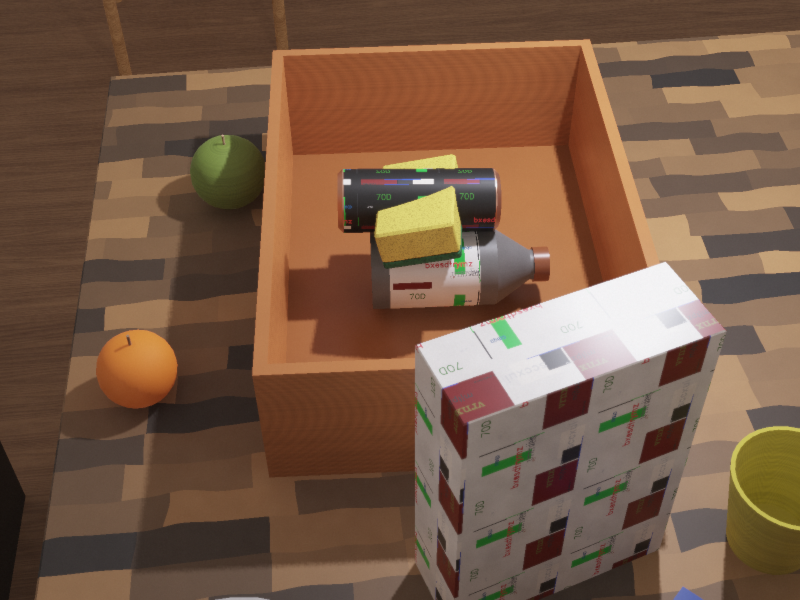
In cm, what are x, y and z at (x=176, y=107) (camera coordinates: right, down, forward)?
(-24.0, -20.6, 115.1)

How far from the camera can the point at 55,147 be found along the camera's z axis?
7.850 ft

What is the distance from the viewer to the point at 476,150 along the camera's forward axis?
1089 millimetres

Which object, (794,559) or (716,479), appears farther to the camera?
(716,479)

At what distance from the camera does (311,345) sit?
90.6cm

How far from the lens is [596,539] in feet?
2.348

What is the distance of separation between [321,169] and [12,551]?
3.085 feet

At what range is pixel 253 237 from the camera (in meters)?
1.005

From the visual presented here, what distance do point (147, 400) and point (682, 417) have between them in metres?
0.414

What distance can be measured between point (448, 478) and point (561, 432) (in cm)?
7.0

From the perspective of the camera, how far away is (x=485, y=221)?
882 mm

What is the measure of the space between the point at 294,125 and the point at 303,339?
0.255 metres

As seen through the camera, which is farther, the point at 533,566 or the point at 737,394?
the point at 737,394

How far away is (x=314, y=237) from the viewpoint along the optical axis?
1000mm

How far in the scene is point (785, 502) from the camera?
0.784 meters

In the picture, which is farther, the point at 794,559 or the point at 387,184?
the point at 387,184

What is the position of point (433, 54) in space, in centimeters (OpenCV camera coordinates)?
(3.2, -23.1, 100.9)
